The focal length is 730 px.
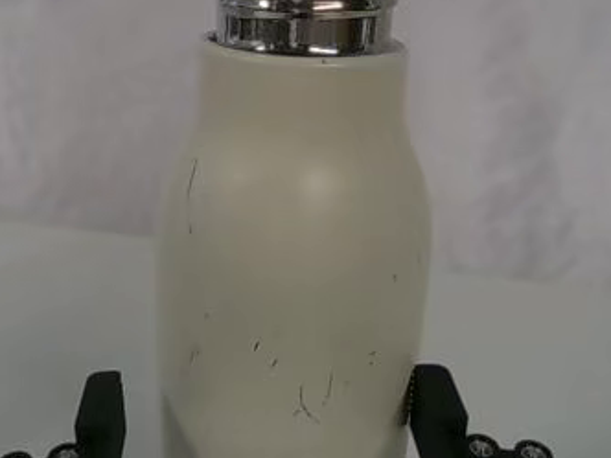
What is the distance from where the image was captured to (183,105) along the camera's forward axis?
1.771ft

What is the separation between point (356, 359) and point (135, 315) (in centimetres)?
30.4

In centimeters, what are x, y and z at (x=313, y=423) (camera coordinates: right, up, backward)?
(0.1, -4.3, -16.6)

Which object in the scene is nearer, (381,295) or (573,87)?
(381,295)

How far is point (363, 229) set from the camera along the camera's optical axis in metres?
0.145

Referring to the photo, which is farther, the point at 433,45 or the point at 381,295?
the point at 433,45

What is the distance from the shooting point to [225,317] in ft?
0.503

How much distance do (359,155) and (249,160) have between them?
2.2cm

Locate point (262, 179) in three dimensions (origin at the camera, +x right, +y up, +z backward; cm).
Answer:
(-0.9, 1.0, -14.3)

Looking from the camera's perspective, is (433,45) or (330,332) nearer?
(330,332)

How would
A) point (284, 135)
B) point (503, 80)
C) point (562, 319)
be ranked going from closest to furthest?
point (284, 135)
point (562, 319)
point (503, 80)

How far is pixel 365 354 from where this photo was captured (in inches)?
6.43

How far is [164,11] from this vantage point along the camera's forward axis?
1.687 feet

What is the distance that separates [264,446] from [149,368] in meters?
0.236

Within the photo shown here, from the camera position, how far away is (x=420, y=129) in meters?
0.529

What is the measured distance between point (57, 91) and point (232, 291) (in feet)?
1.491

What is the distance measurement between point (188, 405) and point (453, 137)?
394mm

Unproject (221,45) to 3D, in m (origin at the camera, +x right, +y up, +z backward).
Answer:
(-0.017, 0.038, -0.147)

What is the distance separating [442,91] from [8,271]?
0.326 meters

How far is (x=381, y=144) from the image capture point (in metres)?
0.146

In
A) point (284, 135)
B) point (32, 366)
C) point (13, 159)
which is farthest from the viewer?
point (13, 159)

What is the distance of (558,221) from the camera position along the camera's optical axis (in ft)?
1.774

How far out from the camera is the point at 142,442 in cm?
33.4
